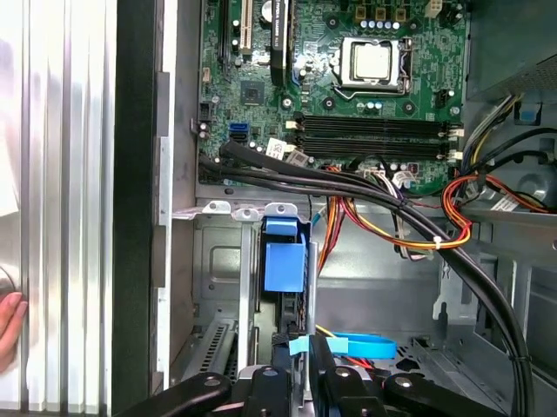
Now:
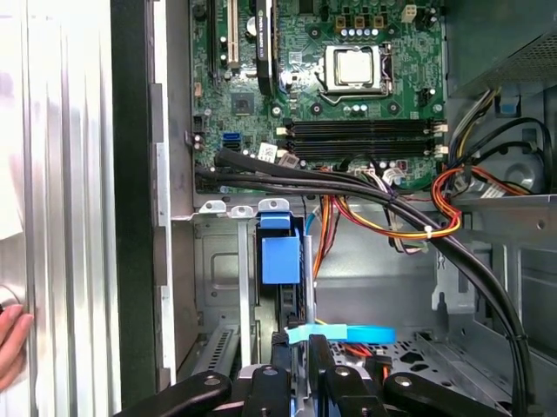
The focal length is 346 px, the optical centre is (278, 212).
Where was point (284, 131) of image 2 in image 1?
[293, 125]
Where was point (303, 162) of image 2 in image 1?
[311, 159]
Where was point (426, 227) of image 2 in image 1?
[436, 237]
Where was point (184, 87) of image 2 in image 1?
[192, 72]
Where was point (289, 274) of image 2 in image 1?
[292, 283]
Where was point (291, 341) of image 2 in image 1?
[291, 351]
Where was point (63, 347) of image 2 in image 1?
[56, 331]
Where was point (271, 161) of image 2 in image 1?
[280, 157]
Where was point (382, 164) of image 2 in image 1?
[393, 166]
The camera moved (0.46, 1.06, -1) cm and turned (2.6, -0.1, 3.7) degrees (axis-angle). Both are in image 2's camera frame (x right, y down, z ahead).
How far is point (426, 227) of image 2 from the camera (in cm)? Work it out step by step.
Same point in image 1: (436, 237)
Lens distortion: small
With the camera's turn undone = (436, 237) rotated by (-2.6, 0.1, -3.7) degrees = (439, 243)
Shift in y = 243 − 227 = 16 px
Pixels from centre = 243 − 212 = 31 px
Depth = (focal length × move down − pixels from centre × move ahead) / shift = (346 × 1.06 − 31 × (-1)) / 16 = (366.76 − (-31)) / 16 = 397.76 / 16 = 24.9 cm
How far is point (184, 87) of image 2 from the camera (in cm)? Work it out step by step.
Same point in image 1: (192, 72)
Lens distortion: small
With the camera's turn undone = (192, 72) rotated by (-2.6, 0.1, -3.7) degrees = (186, 96)
Shift in y = 96 − 87 = 9 px, too small to triangulate
Estimated depth ≈ 30.8 cm
